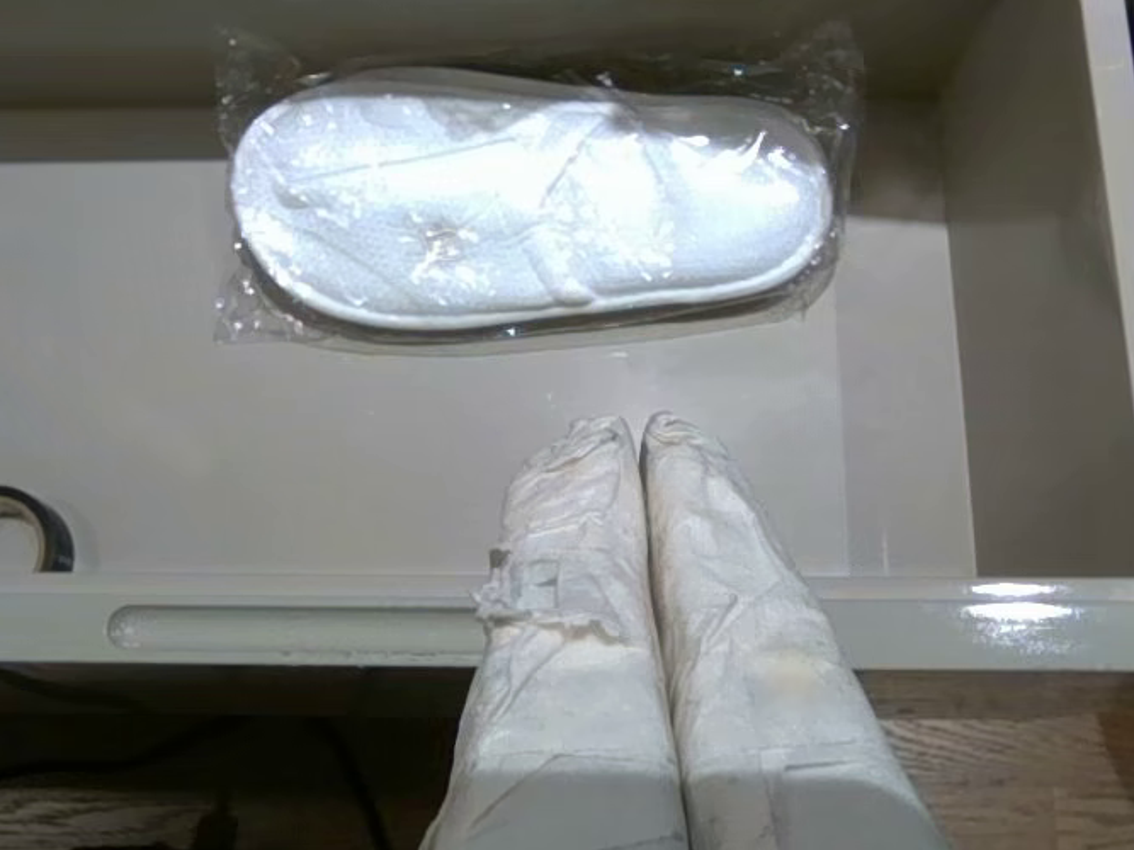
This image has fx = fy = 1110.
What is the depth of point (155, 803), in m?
0.848
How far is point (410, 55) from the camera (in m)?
0.513
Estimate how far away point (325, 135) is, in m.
0.506
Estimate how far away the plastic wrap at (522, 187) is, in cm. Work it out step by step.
Physical size ≈ 28.5 cm
Edge pixels: (231, 193), (849, 181)
Apparent size = √((849 − 231)² + (193 − 181)²) = 618 px
Depth = focal length × physical size ÷ apparent size = 1110 × 28.5 ÷ 618 = 51.2 cm
